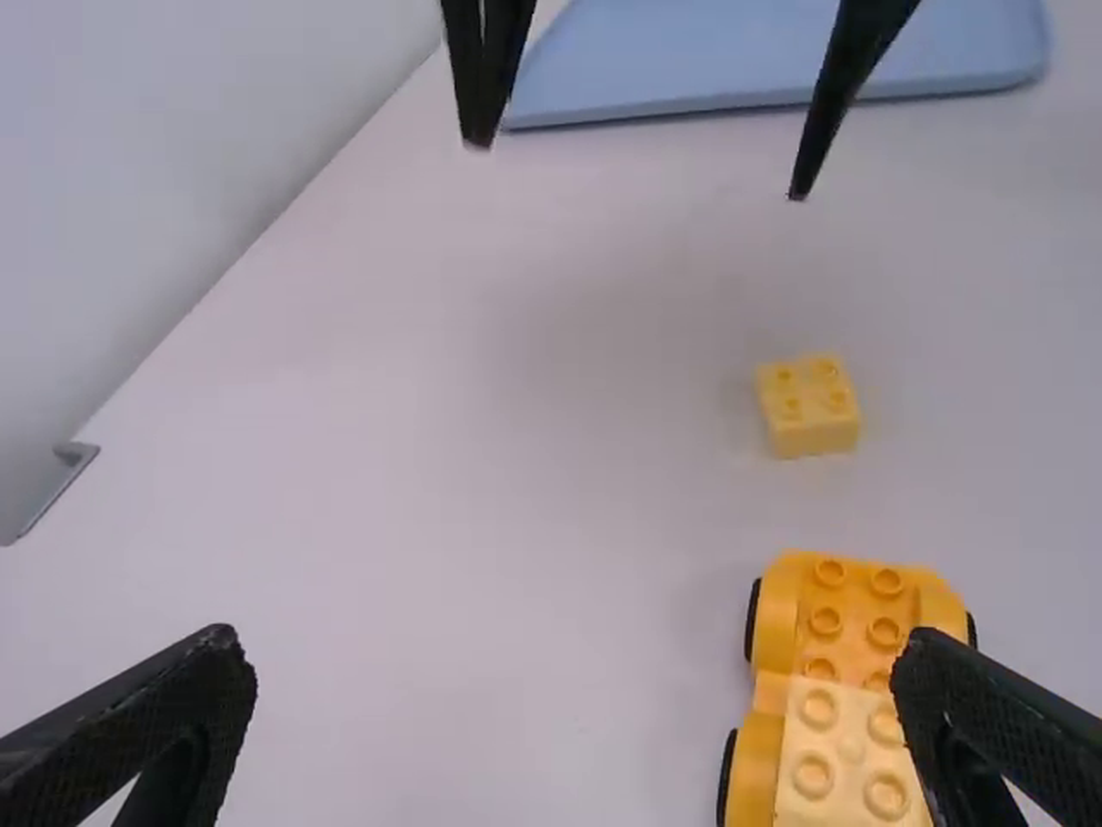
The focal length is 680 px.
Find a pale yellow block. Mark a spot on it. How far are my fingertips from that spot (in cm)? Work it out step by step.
Where the fingertips would meet: pixel (569, 664), depth ≈ 9.5 cm
Pale yellow block: pixel (804, 395), depth ≈ 26.2 cm
Forward = object depth − fingertip depth = 26.2 − 9.5 = 16.7 cm
Right of the fingertips ≈ 9.3 cm
Down from the fingertips ≈ -4.4 cm
Distance = √(forward² + right² + down²) = √(16.7² + 9.3² + (-4.4)²) = 19.6 cm
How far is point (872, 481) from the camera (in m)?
0.252
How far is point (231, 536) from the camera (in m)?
0.309
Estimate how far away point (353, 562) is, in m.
0.284
